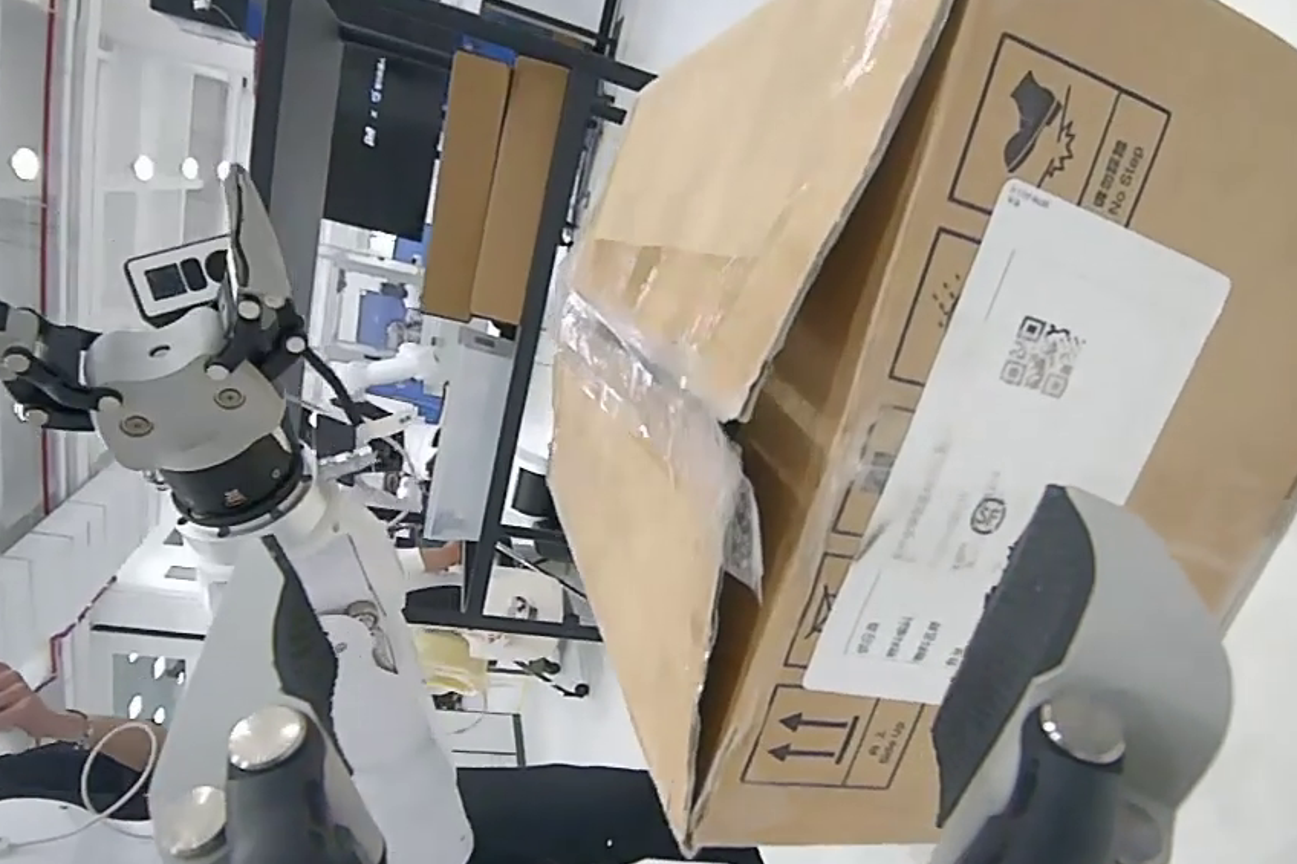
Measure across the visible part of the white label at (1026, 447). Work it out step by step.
Real size ~ 13.1 cm
Edge pixels: (917, 700), (1122, 227)
Size in pixels = sqrt((1122 - 917)**2 + (700 - 227)**2) = 516 px
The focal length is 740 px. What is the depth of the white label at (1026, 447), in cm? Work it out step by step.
Depth = focal length * real size / size in pixels = 740 * 13.1 / 516 = 18.8 cm
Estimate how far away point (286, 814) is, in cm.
6.8
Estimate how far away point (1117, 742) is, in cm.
7.0
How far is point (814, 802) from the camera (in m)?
0.205
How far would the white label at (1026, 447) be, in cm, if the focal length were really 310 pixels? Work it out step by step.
Depth = focal length * real size / size in pixels = 310 * 13.1 / 516 = 7.9 cm
